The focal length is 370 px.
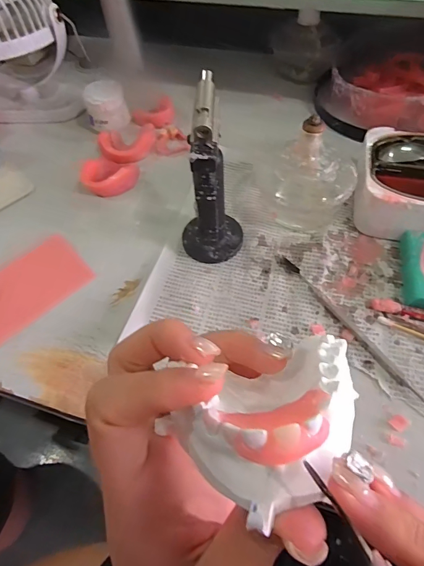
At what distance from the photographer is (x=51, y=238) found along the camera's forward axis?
0.38 m

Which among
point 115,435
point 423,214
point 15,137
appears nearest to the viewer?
point 115,435

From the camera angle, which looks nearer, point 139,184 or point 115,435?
point 115,435

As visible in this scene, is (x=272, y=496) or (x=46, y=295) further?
(x=46, y=295)

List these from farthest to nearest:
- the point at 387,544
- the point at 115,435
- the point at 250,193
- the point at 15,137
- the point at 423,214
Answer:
1. the point at 15,137
2. the point at 250,193
3. the point at 423,214
4. the point at 115,435
5. the point at 387,544

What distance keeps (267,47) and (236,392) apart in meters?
0.55

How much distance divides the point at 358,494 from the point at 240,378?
0.213 feet

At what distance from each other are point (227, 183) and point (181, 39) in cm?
29.8

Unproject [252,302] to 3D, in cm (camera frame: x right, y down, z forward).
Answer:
(3.7, 1.6, 33.6)

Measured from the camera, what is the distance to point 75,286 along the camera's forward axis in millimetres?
358

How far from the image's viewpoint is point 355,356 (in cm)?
30.3

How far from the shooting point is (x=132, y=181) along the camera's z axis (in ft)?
1.39

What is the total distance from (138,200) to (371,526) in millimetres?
368

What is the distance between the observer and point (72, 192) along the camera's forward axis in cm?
42.9

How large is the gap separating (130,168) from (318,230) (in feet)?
0.72

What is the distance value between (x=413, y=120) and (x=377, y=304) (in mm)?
251

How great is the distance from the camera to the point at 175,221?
15.41 inches

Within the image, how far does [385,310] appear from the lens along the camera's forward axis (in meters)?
0.31

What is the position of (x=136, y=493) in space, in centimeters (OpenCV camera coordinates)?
(-2.5, 7.0, 13.2)

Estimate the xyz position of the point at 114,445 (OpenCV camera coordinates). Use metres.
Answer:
(-0.033, 0.055, 0.133)

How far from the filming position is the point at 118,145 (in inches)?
18.09

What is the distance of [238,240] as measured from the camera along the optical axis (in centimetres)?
36.5

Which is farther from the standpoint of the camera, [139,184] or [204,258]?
[139,184]
